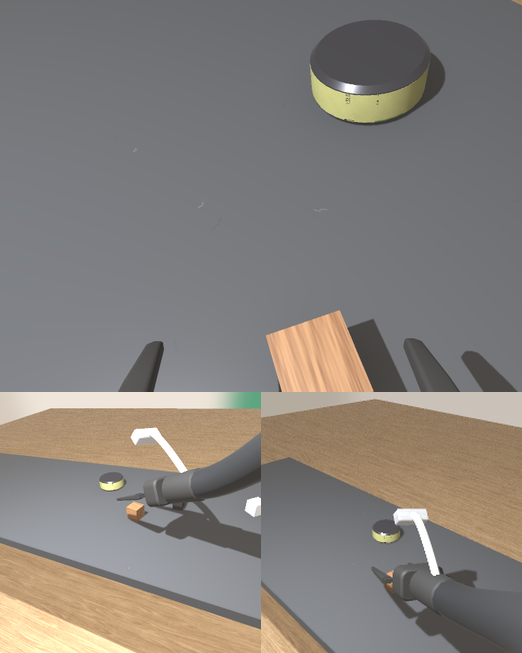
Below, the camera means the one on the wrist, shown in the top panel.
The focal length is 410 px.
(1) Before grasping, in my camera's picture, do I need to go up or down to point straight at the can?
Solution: up
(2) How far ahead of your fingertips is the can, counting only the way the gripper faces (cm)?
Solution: about 18.4 centimetres
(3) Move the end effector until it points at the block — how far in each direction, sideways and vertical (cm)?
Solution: 1.7 centimetres right, 3.0 centimetres down
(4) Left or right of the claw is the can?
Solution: right
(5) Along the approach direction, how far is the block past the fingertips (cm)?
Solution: about 2.0 centimetres
